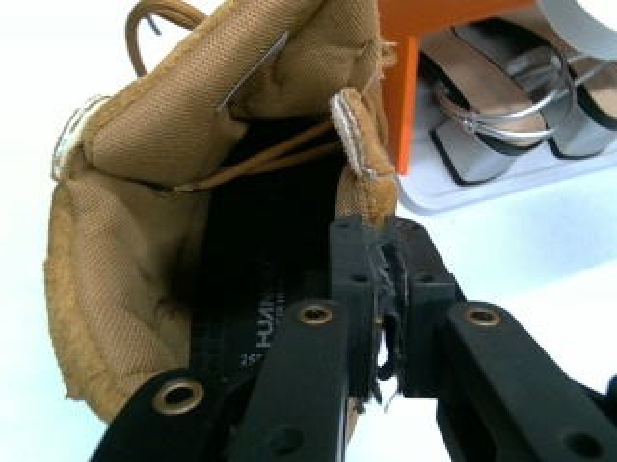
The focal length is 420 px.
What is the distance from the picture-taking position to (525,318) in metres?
0.284

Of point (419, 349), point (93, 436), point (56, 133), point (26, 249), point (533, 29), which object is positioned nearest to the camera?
point (419, 349)

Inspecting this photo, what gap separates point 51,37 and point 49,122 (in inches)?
2.62

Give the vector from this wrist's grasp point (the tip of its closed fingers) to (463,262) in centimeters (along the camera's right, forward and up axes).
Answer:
(9.2, 17.7, -1.5)

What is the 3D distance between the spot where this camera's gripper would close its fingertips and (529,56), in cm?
25.5

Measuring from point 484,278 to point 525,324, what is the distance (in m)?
0.042

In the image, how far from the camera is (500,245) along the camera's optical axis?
0.300 metres

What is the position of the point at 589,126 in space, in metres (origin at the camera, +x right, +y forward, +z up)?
(0.209, 0.295, 0.078)

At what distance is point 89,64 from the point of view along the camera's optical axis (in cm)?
29.4

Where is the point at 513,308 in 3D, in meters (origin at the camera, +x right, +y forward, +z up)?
(0.145, 0.285, -0.055)

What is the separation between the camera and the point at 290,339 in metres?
0.067

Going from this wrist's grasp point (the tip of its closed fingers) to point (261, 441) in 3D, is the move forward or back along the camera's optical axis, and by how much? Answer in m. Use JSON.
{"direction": "back", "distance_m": 0.063}

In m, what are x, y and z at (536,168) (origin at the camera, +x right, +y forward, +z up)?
(0.181, 0.317, 0.049)

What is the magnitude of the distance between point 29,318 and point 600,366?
14.35 inches

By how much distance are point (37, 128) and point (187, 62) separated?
219 millimetres

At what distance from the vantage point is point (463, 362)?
2.60 inches

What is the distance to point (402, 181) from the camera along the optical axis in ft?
0.949

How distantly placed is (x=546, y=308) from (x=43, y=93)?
372 mm

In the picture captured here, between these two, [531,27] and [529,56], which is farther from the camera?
[531,27]

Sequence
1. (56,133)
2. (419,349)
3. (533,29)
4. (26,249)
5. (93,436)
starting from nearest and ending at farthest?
(419,349)
(93,436)
(26,249)
(56,133)
(533,29)

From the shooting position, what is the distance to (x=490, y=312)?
2.88 inches

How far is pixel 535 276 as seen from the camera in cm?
29.6

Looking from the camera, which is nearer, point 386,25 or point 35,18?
point 386,25

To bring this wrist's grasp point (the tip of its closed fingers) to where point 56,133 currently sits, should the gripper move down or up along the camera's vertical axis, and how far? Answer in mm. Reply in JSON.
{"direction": "up", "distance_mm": 69}

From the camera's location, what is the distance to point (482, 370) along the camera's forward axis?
59 millimetres

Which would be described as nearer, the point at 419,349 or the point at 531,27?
the point at 419,349

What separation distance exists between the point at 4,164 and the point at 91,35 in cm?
10.8
